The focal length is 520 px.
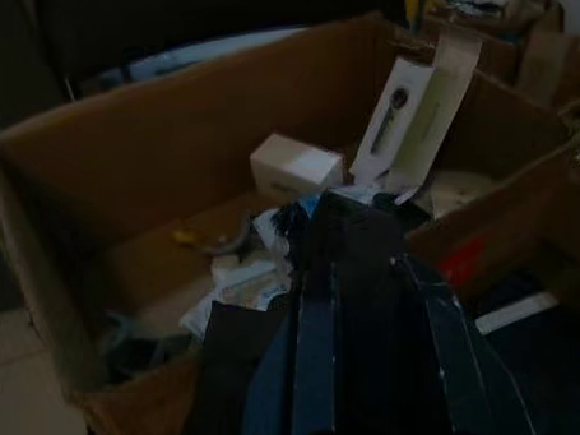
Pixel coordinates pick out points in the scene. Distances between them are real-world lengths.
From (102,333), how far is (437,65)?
0.391m

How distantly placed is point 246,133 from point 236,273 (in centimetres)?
16.0

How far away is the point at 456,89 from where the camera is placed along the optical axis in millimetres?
491

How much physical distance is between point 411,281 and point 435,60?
464 mm

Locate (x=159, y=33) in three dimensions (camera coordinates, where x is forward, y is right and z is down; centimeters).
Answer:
(55.5, -13.6, -19.3)

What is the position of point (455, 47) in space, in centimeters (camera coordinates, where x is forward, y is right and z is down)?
(48.9, 16.0, -16.4)

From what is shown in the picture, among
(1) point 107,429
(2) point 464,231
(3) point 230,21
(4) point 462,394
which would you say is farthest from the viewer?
(3) point 230,21

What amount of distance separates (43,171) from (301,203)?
0.757 ft

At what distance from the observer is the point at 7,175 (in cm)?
45.8

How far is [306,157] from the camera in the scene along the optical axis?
0.553m

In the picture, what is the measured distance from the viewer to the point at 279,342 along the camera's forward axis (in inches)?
3.09

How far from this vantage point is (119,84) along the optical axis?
559mm

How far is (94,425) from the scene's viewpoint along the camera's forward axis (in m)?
0.285

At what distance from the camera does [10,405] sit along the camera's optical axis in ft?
2.972

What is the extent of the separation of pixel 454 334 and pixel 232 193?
0.532m

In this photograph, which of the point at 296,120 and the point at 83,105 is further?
the point at 296,120

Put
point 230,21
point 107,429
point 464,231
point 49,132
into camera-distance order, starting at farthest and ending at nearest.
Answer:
point 230,21 → point 49,132 → point 464,231 → point 107,429

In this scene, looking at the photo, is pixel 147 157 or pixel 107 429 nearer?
pixel 107 429

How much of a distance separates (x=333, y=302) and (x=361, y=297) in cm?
1.6

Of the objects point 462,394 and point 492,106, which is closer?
point 462,394

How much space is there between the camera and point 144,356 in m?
0.394

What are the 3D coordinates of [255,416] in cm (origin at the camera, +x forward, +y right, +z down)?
(6.8, -0.4, 2.6)

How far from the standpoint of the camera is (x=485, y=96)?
486mm
